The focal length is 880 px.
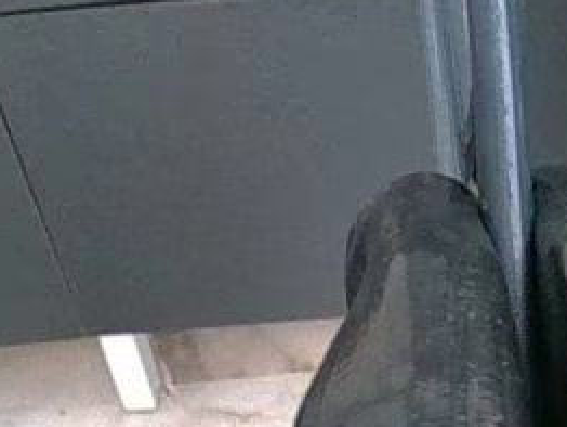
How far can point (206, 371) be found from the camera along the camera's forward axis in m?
1.090

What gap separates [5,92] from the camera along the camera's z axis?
2.211 feet

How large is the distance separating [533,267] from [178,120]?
62.3 centimetres

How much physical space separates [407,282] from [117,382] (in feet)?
3.280

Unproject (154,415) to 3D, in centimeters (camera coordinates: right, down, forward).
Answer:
(-15.0, 23.8, 105.1)

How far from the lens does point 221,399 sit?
3.458 feet

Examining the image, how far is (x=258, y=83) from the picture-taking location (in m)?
0.662

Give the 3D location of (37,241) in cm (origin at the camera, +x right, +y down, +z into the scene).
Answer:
(-20.8, 2.4, 76.7)

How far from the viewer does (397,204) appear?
79mm

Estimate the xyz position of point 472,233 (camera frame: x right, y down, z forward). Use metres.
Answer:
(0.016, 0.002, 0.074)

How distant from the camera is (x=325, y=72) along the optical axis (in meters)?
0.652

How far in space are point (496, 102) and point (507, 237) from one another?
0.012 metres

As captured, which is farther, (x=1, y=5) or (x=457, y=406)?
(x=1, y=5)

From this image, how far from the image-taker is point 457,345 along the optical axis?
2.36 inches

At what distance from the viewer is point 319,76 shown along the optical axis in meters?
0.655

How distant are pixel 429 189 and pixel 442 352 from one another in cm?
2.5

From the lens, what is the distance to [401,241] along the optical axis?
7.3 cm
